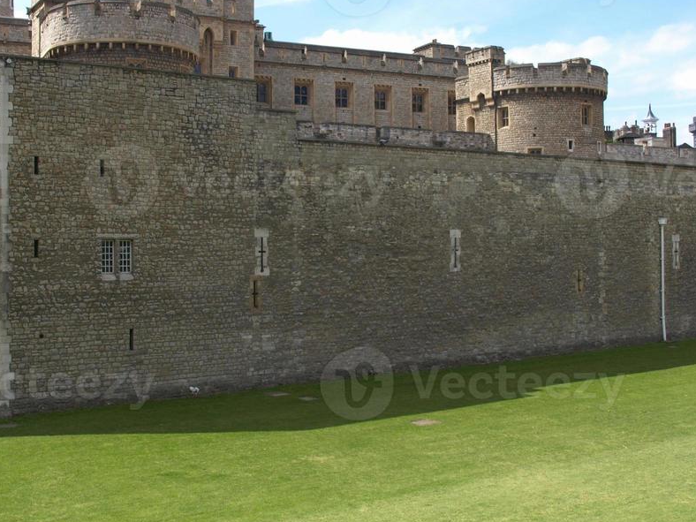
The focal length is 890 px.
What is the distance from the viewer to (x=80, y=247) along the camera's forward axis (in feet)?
69.7

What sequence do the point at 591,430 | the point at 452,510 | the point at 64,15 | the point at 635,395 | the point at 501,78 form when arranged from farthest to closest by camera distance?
the point at 501,78 → the point at 64,15 → the point at 635,395 → the point at 591,430 → the point at 452,510

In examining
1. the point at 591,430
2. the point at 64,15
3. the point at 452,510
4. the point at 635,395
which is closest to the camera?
the point at 452,510

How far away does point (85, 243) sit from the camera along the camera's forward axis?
21.3 metres

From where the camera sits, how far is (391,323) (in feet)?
87.2

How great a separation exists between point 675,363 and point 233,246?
49.0 ft

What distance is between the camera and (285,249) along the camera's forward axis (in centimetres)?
2438

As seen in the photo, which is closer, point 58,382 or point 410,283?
point 58,382

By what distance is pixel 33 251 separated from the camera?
67.7ft

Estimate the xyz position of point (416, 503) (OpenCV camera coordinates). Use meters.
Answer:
(1.07, 3.78, 14.22)

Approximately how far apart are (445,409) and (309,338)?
4.83m

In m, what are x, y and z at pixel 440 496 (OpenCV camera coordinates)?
(1.48, 3.77, 14.53)

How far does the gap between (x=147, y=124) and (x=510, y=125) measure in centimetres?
2325

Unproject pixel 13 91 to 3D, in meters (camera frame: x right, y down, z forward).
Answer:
(-7.74, -3.93, 20.41)

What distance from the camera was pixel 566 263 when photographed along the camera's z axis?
31014 millimetres

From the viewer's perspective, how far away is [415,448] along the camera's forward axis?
17.8 m

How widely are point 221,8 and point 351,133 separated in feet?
42.8

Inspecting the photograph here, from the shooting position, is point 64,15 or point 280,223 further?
point 64,15

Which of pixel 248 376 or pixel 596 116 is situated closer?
pixel 248 376

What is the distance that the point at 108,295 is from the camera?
70.9 ft

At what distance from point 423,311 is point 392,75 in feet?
77.0

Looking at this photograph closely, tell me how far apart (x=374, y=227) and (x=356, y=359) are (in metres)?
3.87

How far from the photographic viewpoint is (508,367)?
28.0 meters
